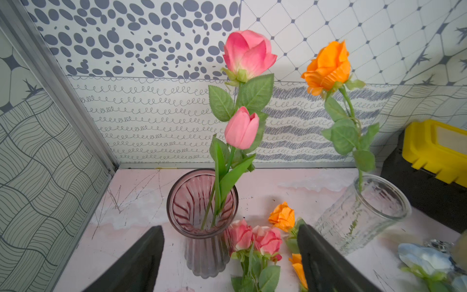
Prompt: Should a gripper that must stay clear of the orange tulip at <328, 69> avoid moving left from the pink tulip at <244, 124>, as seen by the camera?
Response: No

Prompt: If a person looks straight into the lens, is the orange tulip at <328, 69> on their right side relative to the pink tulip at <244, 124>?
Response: No

